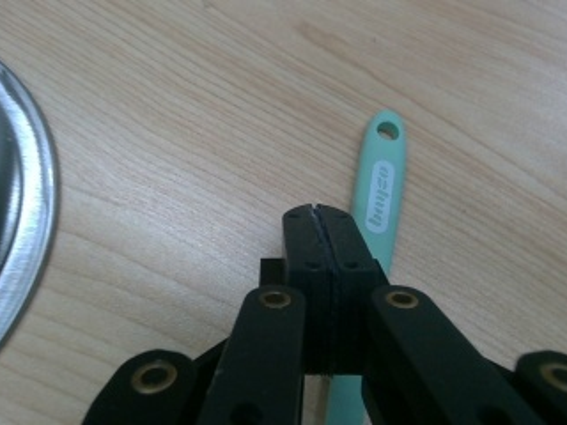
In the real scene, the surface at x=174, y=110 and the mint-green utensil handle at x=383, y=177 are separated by 7cm, point to point.
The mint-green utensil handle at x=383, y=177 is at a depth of 12cm.
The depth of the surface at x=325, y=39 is 15cm.
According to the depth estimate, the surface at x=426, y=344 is 6cm from the camera.
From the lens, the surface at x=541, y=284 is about 12cm away.
